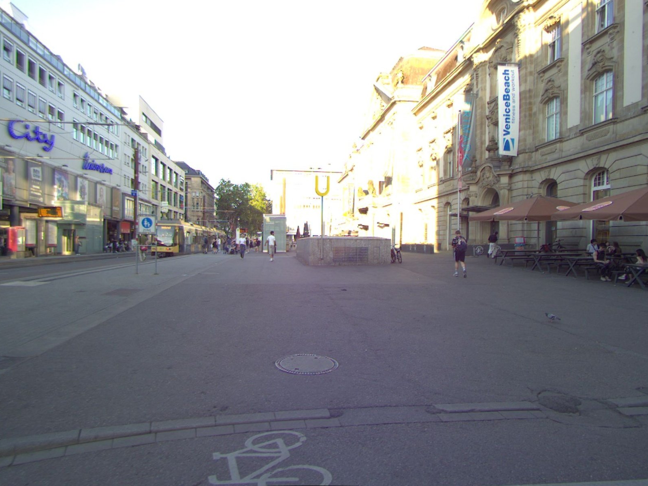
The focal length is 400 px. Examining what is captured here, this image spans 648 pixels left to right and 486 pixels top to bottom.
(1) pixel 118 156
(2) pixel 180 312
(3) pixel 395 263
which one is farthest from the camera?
(1) pixel 118 156

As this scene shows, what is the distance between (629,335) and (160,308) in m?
8.20

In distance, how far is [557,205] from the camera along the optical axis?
760 inches

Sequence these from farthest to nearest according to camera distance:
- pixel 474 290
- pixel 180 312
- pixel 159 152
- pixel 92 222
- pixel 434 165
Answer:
pixel 159 152, pixel 434 165, pixel 92 222, pixel 474 290, pixel 180 312

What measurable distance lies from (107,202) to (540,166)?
5228cm

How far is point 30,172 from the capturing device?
3646 cm

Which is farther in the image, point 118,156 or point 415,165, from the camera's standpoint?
point 118,156

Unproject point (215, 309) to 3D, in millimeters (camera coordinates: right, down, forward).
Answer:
(-2127, 1260, 7778)

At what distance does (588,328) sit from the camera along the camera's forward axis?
6.94 m

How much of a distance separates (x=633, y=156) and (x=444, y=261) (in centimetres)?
1001

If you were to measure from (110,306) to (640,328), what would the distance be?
9.93m

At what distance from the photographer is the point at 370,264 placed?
62.9 ft

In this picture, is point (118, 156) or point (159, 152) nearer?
point (118, 156)

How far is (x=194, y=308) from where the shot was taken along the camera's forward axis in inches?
313

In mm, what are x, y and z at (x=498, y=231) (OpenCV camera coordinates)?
(12337, -801, 28518)

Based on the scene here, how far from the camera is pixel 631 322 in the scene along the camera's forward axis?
7542 millimetres

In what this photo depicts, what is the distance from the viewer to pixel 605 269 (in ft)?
49.9

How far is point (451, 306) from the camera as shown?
28.7 feet

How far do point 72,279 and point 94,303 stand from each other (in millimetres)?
4076

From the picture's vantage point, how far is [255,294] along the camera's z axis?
388 inches

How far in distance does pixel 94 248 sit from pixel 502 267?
1335 inches

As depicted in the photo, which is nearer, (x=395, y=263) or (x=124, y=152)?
(x=395, y=263)

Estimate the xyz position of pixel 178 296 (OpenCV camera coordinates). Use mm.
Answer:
(-3404, 1204, 9245)
